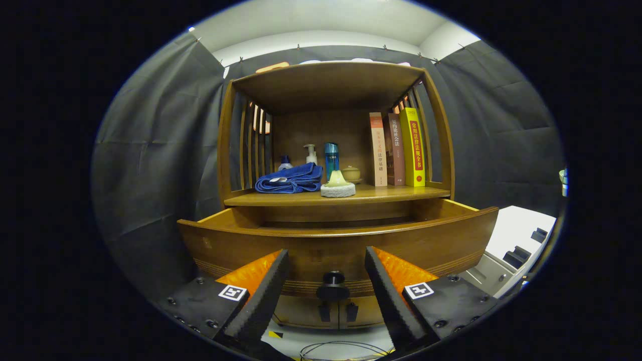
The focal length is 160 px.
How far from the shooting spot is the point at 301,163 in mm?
708

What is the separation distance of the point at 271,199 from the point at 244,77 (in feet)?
1.408

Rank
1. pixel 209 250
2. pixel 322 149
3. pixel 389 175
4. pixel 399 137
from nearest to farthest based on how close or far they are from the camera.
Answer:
pixel 209 250
pixel 399 137
pixel 389 175
pixel 322 149

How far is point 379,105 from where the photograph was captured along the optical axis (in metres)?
0.605

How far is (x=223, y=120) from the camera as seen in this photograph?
345mm

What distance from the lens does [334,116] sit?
0.680 metres

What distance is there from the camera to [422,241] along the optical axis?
0.552 ft

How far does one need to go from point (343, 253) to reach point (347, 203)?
163mm

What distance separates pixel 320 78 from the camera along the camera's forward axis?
0.403m

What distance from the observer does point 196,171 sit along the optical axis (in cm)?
81.9

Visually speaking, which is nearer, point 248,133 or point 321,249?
point 321,249

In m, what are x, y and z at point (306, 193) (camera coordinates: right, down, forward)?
(-0.050, 0.019, 0.440)

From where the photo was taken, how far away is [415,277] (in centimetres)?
8.3

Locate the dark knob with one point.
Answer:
(334, 286)

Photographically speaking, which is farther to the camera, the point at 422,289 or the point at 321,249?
the point at 321,249

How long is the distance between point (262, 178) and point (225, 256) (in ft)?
1.085

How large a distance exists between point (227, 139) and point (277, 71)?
262mm

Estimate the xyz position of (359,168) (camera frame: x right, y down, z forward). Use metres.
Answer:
(0.145, -0.092, 0.687)
